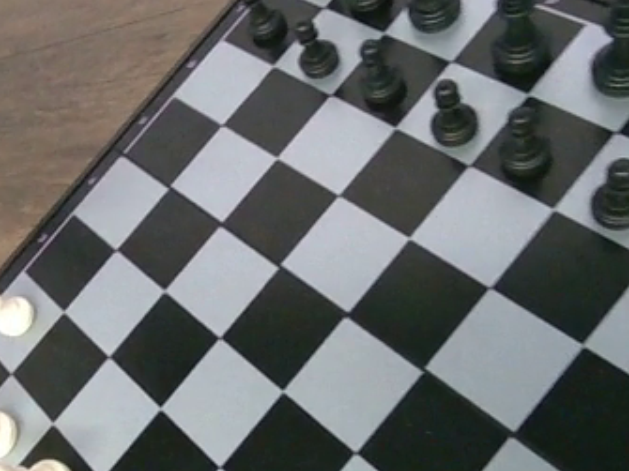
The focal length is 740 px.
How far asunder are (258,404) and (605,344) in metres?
0.105

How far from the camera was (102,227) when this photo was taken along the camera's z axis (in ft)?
0.951

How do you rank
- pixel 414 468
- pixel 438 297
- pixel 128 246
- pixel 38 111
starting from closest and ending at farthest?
pixel 414 468 → pixel 438 297 → pixel 128 246 → pixel 38 111

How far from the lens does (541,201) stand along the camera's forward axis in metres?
0.237

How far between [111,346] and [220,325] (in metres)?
0.044

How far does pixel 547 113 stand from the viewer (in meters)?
0.251

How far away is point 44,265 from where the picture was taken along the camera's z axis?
291mm

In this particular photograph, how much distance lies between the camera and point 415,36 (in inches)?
11.14

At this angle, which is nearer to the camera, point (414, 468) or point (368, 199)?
point (414, 468)

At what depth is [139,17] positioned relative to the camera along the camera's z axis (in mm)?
367

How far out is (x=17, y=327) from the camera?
0.902 feet

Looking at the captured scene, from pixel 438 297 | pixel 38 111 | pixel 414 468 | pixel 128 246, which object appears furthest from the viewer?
pixel 38 111

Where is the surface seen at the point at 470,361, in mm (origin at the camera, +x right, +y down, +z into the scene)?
(46, 38, 220)

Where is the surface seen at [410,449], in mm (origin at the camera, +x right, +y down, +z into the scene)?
(28, 63, 212)

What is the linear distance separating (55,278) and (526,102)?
186 millimetres

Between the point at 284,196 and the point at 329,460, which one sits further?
the point at 284,196

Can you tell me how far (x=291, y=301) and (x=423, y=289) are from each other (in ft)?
0.144

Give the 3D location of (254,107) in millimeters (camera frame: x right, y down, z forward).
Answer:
(-24, -50, 293)

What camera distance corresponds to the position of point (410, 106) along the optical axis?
269 millimetres

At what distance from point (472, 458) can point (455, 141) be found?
0.105 metres

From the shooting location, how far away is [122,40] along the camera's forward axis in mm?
363

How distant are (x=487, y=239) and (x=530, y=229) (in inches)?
0.51

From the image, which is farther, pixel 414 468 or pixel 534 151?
pixel 534 151
